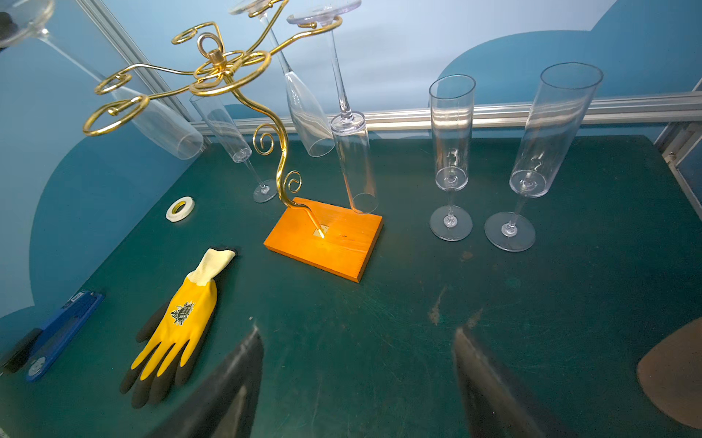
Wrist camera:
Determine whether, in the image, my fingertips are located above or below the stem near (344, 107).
The fingertips appear below the stem near (344, 107) in the image.
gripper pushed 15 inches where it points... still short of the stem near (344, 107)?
Nope.
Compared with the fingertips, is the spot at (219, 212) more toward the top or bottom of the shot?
The spot at (219, 212) is closer to the top edge than the fingertips.
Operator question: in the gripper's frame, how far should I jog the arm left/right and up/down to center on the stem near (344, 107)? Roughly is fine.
Move 0.01 meters left and 0.05 meters up.
